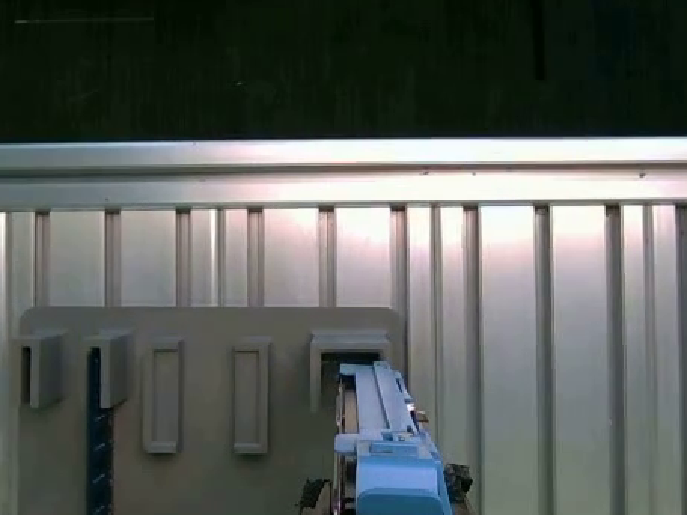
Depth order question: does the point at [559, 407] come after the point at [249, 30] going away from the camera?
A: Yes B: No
B: No

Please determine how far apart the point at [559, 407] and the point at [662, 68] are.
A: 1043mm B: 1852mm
A: 1043mm

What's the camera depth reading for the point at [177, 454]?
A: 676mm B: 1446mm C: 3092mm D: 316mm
D: 316mm

